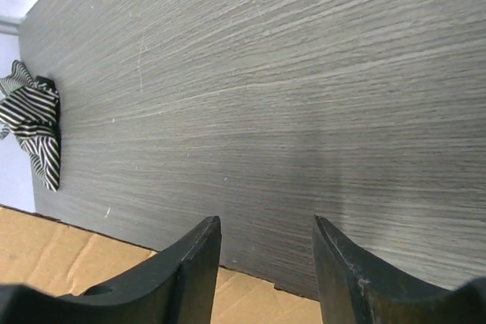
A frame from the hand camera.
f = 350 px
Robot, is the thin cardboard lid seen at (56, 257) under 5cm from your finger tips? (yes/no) no
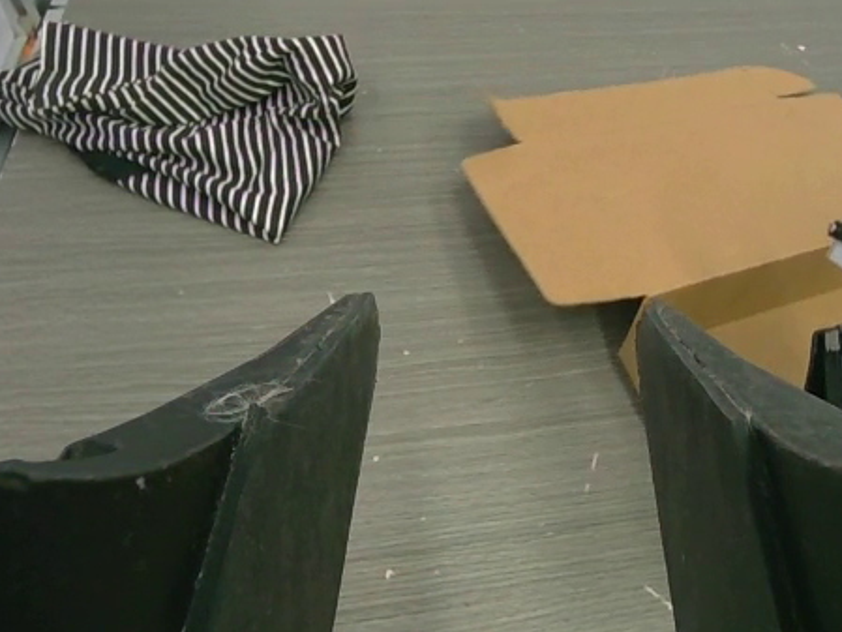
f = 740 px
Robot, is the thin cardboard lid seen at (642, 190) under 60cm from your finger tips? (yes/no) yes
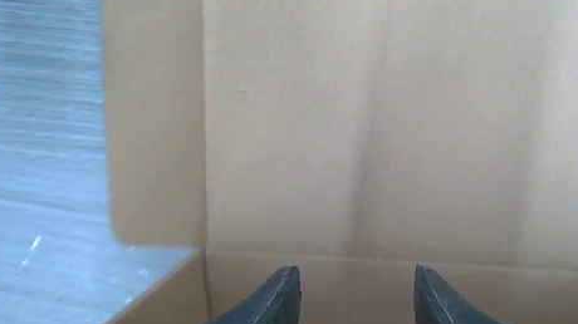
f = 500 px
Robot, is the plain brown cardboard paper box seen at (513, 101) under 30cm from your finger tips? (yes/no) yes
